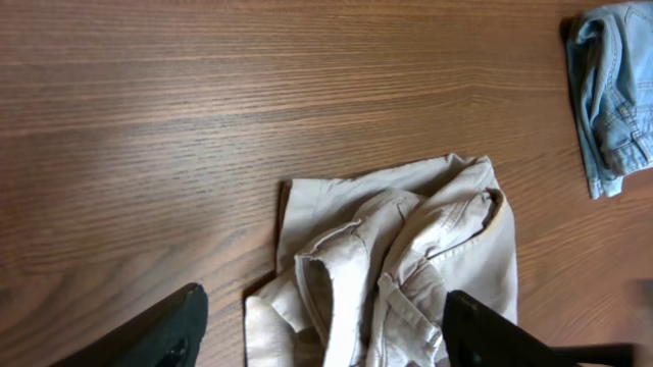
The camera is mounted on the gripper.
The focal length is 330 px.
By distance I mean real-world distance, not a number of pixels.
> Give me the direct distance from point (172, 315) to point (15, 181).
19.9cm.
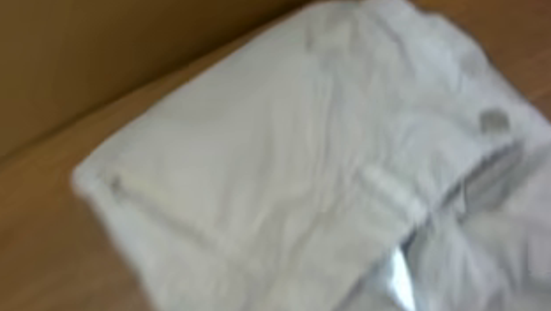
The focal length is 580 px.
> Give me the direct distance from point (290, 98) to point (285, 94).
0.4cm.
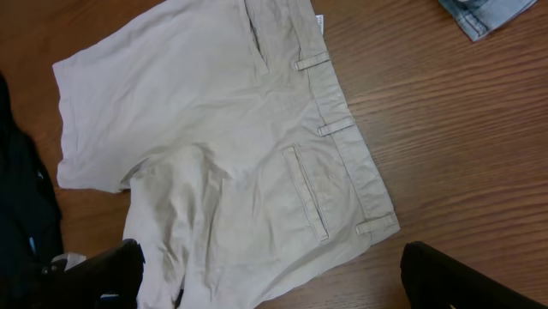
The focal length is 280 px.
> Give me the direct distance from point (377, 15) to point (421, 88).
12.7cm.
